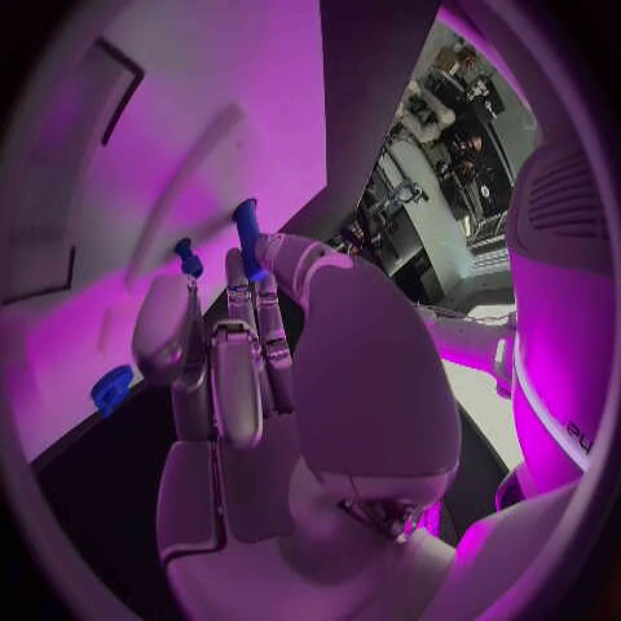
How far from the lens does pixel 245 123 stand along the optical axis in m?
0.066

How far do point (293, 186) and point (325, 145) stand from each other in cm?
4.5

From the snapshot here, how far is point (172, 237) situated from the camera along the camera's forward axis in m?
0.084

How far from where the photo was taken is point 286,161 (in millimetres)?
117

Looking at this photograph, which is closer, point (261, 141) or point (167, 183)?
point (167, 183)

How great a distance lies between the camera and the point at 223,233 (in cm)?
12.8

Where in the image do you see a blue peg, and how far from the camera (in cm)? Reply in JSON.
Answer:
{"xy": [247, 237], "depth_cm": 12.5}

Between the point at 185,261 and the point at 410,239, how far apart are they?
1.669 meters

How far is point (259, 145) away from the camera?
86 mm

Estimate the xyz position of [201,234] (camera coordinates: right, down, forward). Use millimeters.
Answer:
(-75, -42, 105)

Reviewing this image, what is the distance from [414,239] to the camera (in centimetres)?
135.3

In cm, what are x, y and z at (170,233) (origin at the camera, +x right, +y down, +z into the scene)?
(-8.0, -3.5, 8.0)

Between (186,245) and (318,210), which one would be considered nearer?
(186,245)

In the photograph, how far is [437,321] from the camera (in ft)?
1.308

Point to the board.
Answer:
(155, 193)

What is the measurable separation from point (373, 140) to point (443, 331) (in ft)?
1.319

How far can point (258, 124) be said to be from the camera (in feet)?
0.239

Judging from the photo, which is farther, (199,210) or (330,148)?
(330,148)

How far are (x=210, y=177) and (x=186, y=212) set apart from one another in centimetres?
2.1
